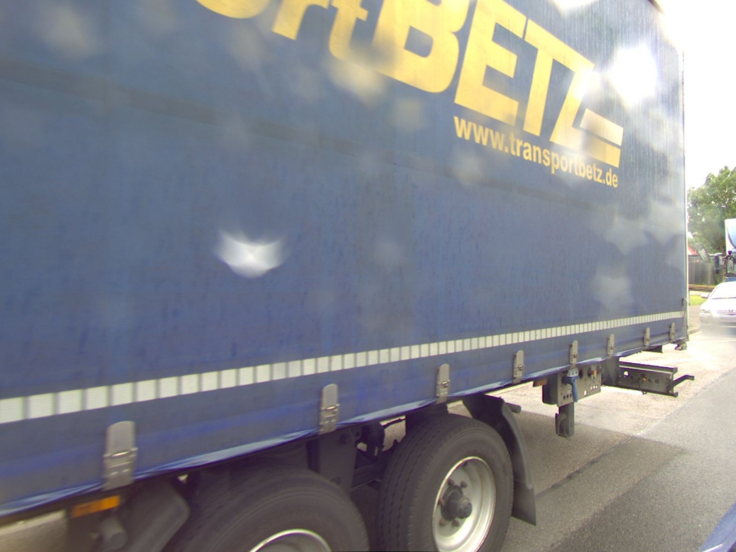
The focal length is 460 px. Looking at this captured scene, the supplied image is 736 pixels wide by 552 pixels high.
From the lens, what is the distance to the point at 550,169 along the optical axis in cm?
248

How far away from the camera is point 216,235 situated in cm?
119

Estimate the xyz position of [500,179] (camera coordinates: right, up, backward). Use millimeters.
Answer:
(644, 451, -2186)

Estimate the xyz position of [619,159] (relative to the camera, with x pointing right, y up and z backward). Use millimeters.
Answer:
(1709, 760, -3028)

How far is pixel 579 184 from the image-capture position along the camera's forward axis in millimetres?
2693

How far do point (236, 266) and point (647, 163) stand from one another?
3.34 meters

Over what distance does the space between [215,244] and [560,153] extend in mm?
2090

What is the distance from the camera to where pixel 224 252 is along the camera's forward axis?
1.21m

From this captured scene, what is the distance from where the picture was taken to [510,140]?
200 centimetres

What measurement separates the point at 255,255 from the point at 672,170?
3.80 metres

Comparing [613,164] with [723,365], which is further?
[723,365]

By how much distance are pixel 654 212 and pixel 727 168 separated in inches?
1864

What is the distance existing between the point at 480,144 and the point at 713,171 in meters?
50.2

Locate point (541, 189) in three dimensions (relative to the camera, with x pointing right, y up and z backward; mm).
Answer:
(927, 447, -2404)

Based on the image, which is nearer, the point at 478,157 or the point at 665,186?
the point at 478,157

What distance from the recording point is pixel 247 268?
48.9 inches

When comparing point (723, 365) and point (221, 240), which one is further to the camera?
point (723, 365)

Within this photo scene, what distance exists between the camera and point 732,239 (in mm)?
17081

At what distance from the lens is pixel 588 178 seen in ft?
9.07

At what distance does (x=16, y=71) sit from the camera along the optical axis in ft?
3.56

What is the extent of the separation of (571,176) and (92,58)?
2402 mm

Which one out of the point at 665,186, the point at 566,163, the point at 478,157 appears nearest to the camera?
the point at 478,157

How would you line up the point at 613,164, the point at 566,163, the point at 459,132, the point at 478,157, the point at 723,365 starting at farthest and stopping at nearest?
the point at 723,365, the point at 613,164, the point at 566,163, the point at 478,157, the point at 459,132
